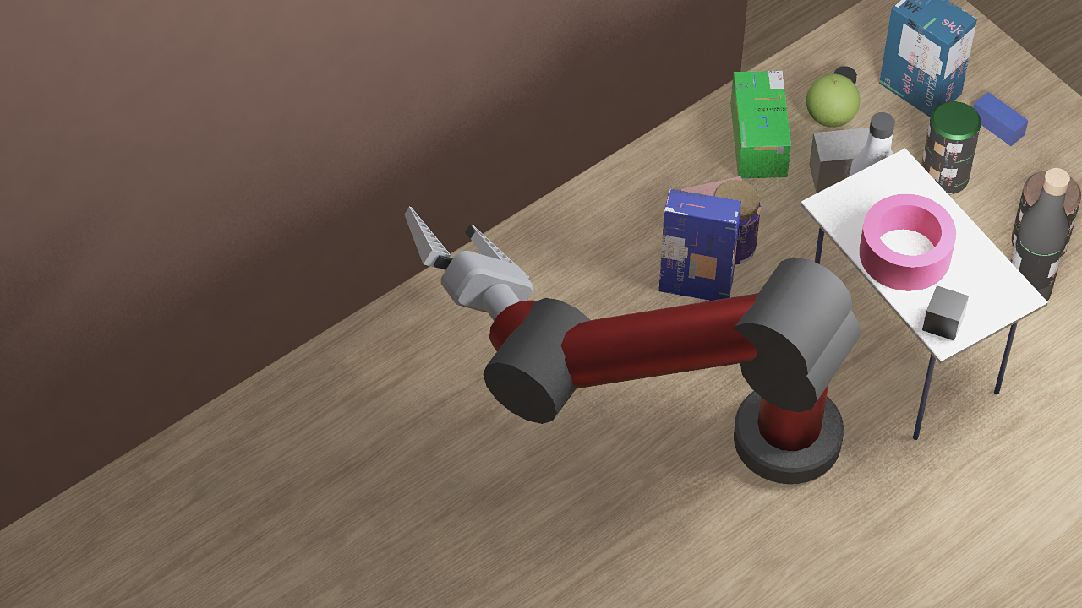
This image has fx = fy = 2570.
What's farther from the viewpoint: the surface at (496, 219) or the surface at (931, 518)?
The surface at (496, 219)
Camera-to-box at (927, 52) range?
3.42 m
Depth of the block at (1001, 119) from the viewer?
3.46 m
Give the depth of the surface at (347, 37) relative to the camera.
3.52 m
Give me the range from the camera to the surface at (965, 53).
3.45 m
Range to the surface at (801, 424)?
3.10 m
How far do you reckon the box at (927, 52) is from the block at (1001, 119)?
0.14 m
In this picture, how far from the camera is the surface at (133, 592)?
3.07 m
